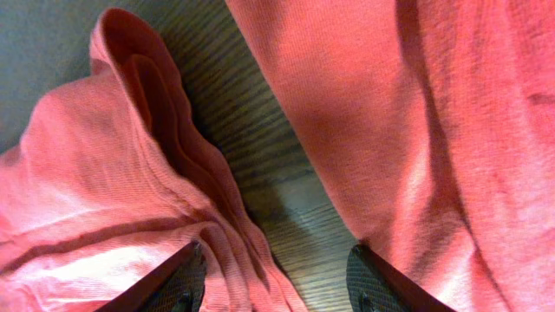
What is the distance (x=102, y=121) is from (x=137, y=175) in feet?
0.078

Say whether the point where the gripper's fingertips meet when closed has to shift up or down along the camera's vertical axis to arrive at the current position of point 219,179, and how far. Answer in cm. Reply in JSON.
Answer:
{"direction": "up", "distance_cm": 2.5}

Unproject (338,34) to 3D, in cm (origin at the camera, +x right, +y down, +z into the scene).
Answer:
(1.8, -3.4, 7.8)

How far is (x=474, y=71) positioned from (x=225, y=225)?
91 mm

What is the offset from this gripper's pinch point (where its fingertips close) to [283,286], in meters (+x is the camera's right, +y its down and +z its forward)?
(0.004, 0.019, 0.021)

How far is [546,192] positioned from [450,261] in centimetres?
3.1

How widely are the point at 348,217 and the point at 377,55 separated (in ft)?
0.167

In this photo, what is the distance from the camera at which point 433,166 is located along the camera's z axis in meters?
0.079

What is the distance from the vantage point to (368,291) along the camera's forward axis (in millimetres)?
77

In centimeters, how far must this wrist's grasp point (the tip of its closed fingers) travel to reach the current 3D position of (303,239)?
1.7

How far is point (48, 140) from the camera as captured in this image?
11.5 cm

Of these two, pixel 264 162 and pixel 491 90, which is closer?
pixel 491 90

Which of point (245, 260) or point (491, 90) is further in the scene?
point (245, 260)

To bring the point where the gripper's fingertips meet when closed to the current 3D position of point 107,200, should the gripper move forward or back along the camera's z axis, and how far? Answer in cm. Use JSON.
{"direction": "forward", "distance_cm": 1.9}

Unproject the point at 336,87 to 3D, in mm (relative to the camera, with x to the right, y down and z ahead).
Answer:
(18, -20, 83)

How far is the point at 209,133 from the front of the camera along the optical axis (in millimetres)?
110

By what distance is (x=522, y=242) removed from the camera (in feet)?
0.230

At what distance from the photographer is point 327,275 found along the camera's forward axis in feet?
0.351

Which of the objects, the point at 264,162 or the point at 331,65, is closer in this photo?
the point at 331,65

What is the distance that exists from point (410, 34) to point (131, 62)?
0.085 metres

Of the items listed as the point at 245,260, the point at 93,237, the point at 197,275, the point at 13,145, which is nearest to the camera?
the point at 197,275

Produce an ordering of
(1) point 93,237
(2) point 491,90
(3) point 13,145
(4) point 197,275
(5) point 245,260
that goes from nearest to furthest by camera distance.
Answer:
(2) point 491,90 → (4) point 197,275 → (5) point 245,260 → (1) point 93,237 → (3) point 13,145

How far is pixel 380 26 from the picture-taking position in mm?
74

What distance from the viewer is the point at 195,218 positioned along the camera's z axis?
0.364ft

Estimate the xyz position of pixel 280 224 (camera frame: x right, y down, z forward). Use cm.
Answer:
(0.2, 2.7, 10.9)

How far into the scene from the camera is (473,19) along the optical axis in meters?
0.060

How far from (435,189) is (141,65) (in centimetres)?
10.1
